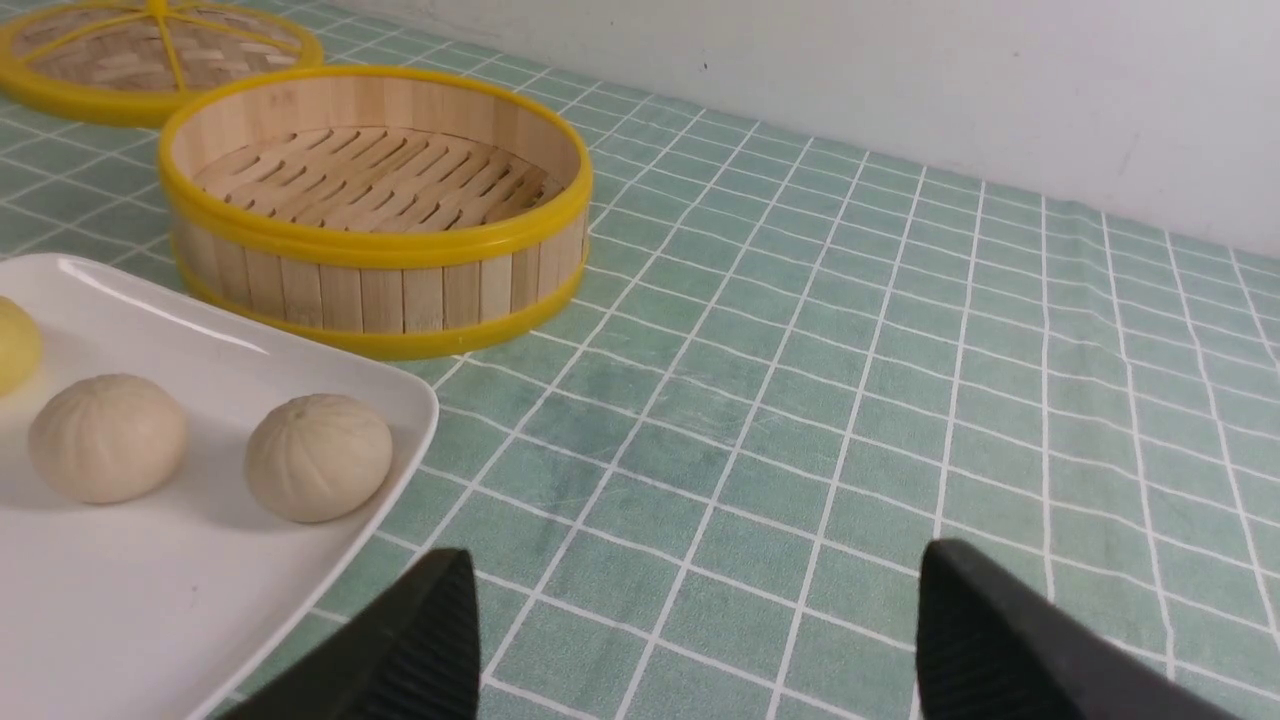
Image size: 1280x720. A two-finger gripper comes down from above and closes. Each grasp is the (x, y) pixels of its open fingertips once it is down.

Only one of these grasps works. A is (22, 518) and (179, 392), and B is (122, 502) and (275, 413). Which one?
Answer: A

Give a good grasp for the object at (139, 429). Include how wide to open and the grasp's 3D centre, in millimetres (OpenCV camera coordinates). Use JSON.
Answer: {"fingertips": [[3, 513], [226, 407]], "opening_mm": 84, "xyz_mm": [-206, 31, 349]}

